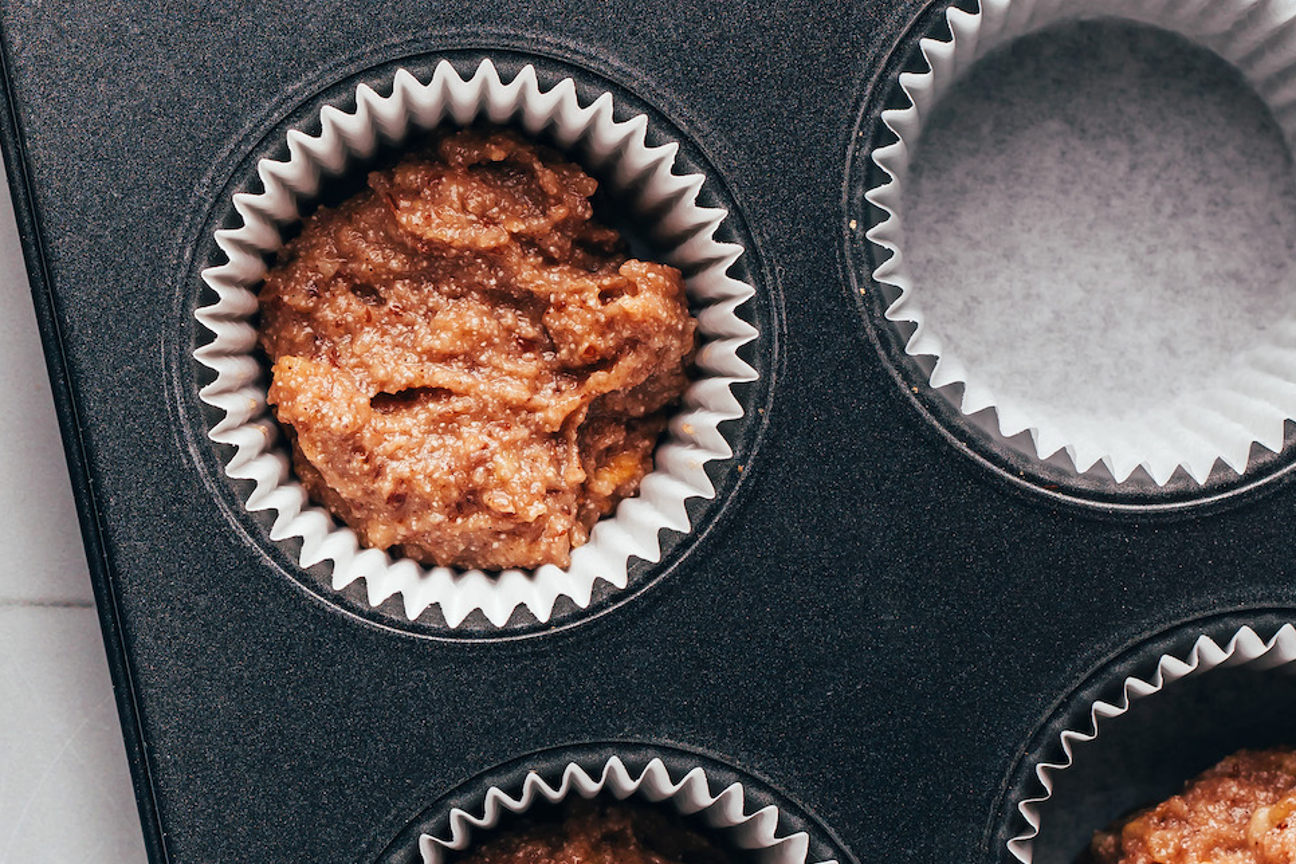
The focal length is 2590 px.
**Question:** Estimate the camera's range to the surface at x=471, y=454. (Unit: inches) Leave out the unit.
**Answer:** 13.0

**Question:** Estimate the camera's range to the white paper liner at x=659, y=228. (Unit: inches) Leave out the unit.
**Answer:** 13.4

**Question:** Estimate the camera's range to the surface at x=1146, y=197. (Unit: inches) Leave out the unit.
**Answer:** 14.0

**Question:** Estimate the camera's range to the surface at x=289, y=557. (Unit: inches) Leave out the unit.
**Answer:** 12.9

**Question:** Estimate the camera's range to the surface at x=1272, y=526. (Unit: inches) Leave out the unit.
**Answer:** 13.0

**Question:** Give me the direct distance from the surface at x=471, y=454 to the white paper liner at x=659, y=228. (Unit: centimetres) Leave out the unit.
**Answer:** 4.1

